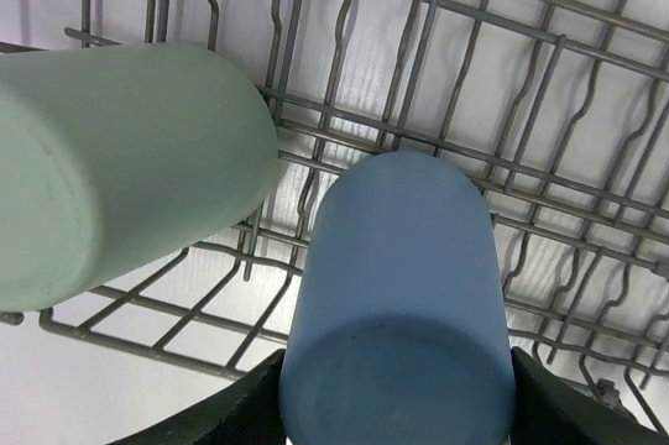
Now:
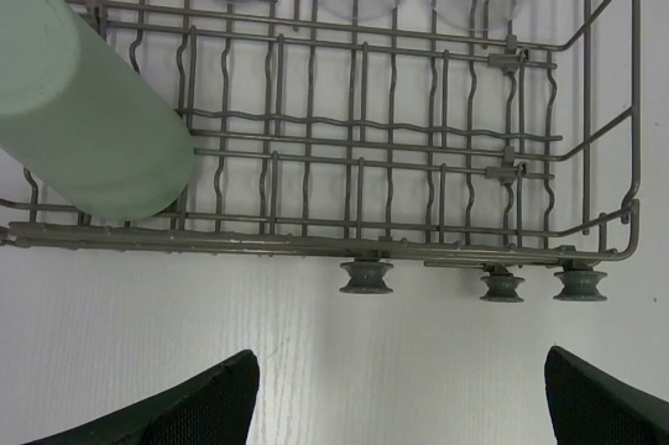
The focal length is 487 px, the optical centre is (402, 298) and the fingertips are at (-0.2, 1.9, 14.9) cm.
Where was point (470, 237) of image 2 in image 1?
[595, 338]
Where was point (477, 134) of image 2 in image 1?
out of view
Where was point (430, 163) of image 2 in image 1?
[585, 238]
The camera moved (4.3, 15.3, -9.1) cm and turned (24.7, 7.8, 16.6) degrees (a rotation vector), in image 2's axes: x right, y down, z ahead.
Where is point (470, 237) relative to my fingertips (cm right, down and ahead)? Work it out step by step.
In image 1: (595, 338)
Lens distortion: small
With the camera's turn undone = (595, 338) rotated by (-24.7, -7.8, -16.6) degrees = (574, 506)
Shift in y = 506 - 237 = 269 px
Pixels from centre = 506 - 298 = 208 px
Depth = (focal length * move down - pixels from centre * move ahead) / shift = (487 * 15.3 - 208 * (-9.1)) / 269 = (7451.1 - (-1892.8)) / 269 = 9343.9 / 269 = 34.7 cm
Right of the camera = (x - centre x) * depth / focal length = (470 - 402) * 34.7 / 487 = 4.8 cm
Down from the camera = (y - centre y) * depth / focal length = (237 - 298) * 34.7 / 487 = -4.3 cm
From the fingertips = (right, down, depth) - fingertips = (4.8, -4.3, 34.7) - (-0.2, 1.9, 14.9) = (5.0, -6.2, 19.8) cm
Between the fingers? no
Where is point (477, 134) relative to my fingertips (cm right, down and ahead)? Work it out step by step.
In image 1: out of view, so can't triangulate
Depth ~ 34.8 cm
Right of the camera ~ 5.4 cm
Down from the camera ~ -11.9 cm
From the fingertips = (right, down, depth) - fingertips = (5.4, -11.9, 34.8) - (-0.2, 1.9, 14.9) = (5.6, -13.8, 19.9) cm
Between the fingers? no
